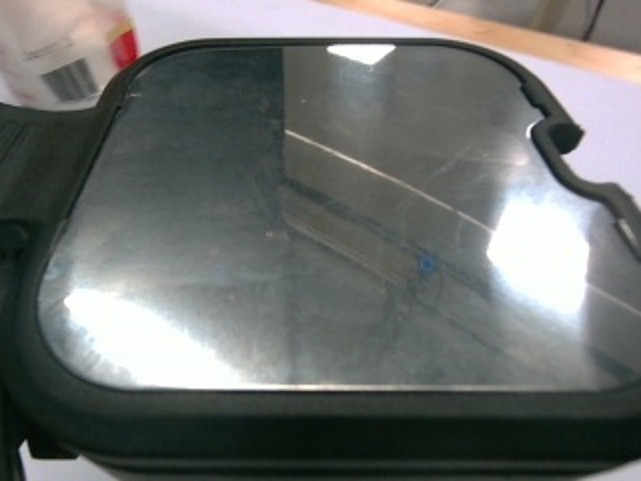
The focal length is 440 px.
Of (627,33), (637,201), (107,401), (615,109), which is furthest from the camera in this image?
(627,33)

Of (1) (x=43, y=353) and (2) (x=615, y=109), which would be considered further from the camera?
(2) (x=615, y=109)

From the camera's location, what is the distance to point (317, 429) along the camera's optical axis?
61 millimetres

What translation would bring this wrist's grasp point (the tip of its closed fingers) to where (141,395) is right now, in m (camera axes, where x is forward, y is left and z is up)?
(-0.053, 0.023, -0.016)

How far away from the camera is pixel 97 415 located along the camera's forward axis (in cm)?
5.7

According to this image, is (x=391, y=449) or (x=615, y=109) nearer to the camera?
(x=391, y=449)

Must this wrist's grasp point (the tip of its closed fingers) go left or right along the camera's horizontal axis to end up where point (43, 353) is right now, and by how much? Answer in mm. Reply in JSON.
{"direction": "left", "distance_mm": 39}

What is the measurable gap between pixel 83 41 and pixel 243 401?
0.226 meters

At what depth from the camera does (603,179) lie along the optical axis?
243 mm

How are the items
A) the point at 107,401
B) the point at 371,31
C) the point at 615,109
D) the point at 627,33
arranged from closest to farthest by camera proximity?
the point at 107,401
the point at 615,109
the point at 371,31
the point at 627,33

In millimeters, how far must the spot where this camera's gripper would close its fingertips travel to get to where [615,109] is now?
259

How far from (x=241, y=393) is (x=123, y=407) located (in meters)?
0.017

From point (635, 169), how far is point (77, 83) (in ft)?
0.989

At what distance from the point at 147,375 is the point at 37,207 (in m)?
0.042

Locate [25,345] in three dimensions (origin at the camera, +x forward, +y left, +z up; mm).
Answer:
(61, 45, -16)

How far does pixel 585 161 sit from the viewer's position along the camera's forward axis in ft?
0.825

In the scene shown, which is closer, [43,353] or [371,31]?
[43,353]

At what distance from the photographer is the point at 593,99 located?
286mm

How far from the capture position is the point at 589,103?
0.930ft

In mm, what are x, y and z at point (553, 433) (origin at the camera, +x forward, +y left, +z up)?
(64, -32, -27)

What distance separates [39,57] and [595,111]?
1.033ft

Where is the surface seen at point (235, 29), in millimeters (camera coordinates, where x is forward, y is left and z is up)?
(347, 70, 172)

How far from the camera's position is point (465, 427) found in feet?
0.208

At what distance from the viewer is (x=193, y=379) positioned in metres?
0.062

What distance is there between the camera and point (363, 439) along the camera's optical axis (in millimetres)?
63

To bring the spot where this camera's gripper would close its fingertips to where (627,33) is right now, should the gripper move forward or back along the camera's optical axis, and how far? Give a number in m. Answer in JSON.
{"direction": "forward", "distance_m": 0.861}
